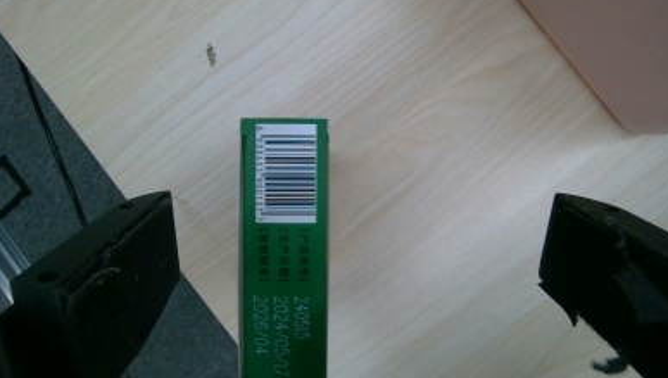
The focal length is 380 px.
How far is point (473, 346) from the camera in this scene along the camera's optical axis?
0.856 feet

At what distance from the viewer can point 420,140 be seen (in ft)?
0.84

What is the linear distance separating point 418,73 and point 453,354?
19.5cm

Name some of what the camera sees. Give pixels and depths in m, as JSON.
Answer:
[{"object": "carton", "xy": [283, 254], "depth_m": 0.118}]

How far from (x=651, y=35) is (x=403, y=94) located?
13.0cm

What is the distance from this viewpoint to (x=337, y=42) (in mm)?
256

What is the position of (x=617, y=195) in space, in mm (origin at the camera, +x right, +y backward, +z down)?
(190, -255, 5)

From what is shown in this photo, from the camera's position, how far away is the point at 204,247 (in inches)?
10.42

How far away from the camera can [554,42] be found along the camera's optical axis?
24.8 centimetres

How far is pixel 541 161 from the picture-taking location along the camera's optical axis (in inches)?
10.05

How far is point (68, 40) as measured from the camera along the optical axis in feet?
0.86

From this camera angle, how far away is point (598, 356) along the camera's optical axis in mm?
259

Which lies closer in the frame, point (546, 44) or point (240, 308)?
point (240, 308)

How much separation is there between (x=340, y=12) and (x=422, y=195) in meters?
0.14

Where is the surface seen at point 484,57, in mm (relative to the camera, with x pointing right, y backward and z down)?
(101, -254, -89)

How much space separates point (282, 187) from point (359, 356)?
0.19 meters

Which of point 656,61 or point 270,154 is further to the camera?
point 656,61

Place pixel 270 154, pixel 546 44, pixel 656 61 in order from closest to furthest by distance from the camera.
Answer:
pixel 270 154 → pixel 656 61 → pixel 546 44
